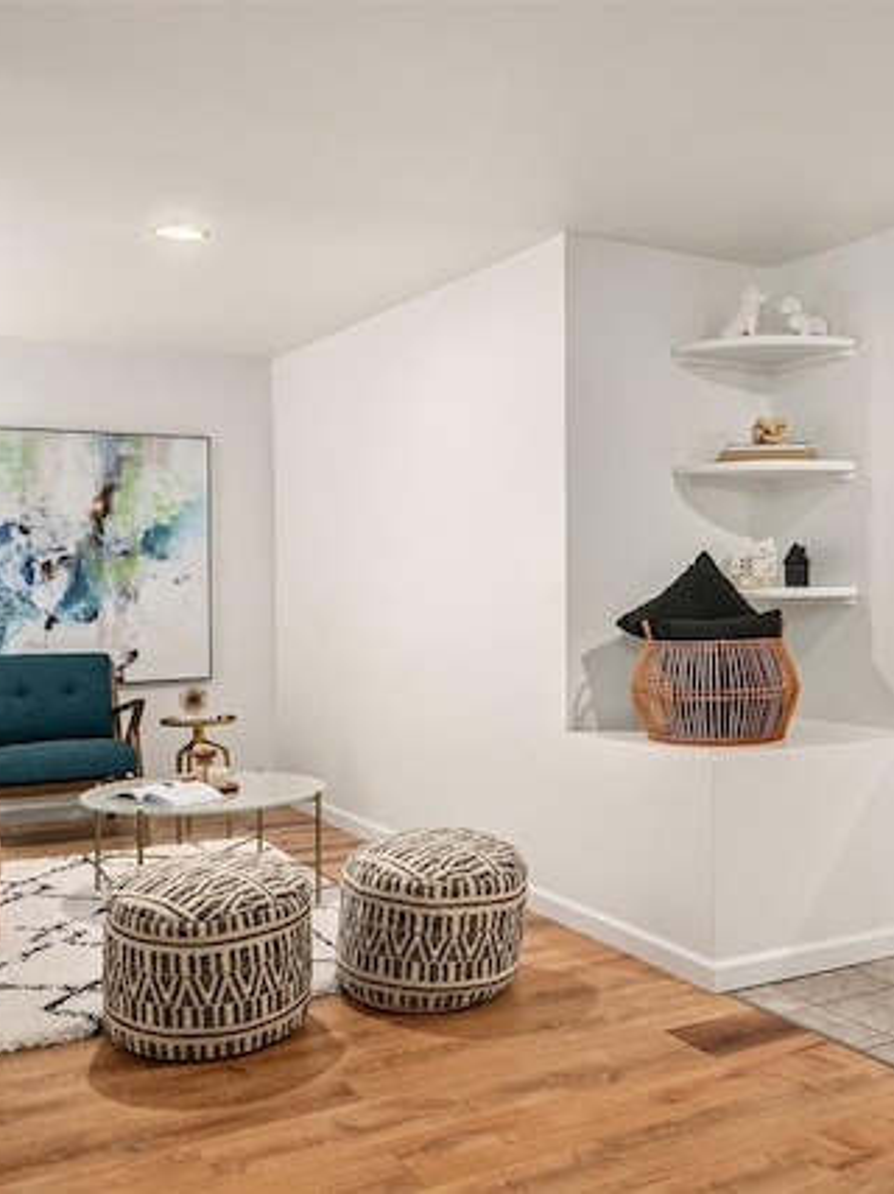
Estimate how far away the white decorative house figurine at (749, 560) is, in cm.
448.0
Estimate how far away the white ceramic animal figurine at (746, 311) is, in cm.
443.4
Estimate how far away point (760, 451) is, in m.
4.377
